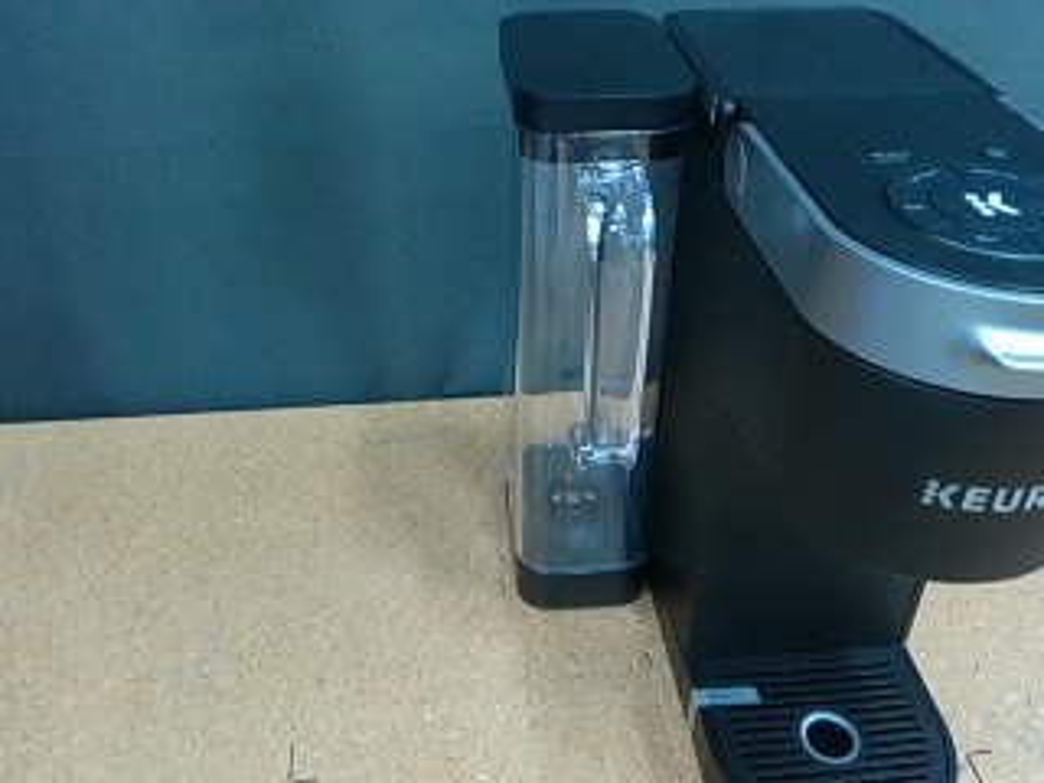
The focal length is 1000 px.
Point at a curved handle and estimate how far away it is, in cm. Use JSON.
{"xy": [614, 184], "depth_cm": 41.0}
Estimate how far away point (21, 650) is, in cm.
55.2
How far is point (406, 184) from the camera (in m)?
0.667
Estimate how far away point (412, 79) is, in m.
0.632
